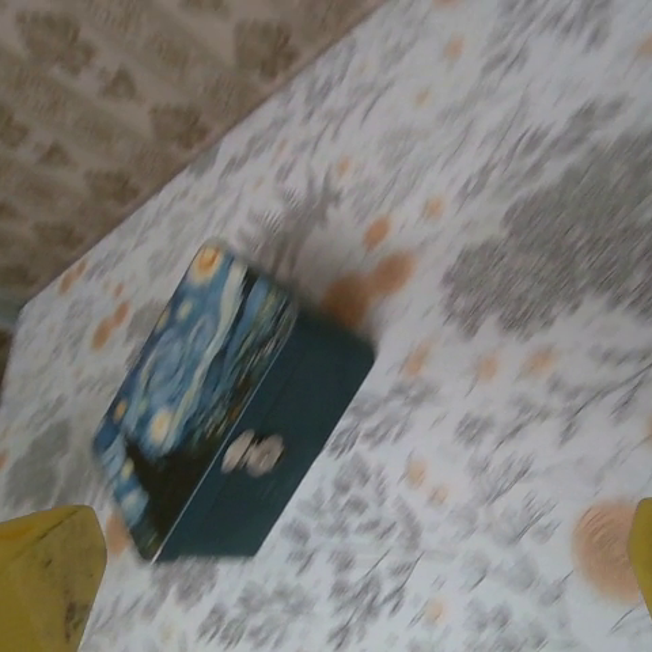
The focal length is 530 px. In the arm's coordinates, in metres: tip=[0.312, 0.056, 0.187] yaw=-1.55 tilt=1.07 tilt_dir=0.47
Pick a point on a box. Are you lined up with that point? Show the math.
Box: at (242, 381)
Where the gripper would land if it went straight down: (631, 558)
Offset right in the picture ≈ -0.159 m
Offset up in the picture ≈ 0.095 m
Picture right, in the arm's axes = (cos(yaw), sin(yaw)) = (cos(-1.55), sin(-1.55)) = (0.021, -1.000)
Picture up, in the arm's axes = (-sin(yaw), cos(yaw)) = (1.000, 0.021)
Move = offset right * picture right + offset up * picture up = -0.159 * (0.021, -1.000) + 0.095 * (1.000, 0.021) = (0.092, 0.161) m
New position = tip + move = (0.312, 0.056) + (0.092, 0.161) = (0.404, 0.217) m
Distance to move = sqrt(0.092^2 + 0.161^2) = 0.185 m
Lined up (within 0.02 m)? 0.185 >= 0.02, so no
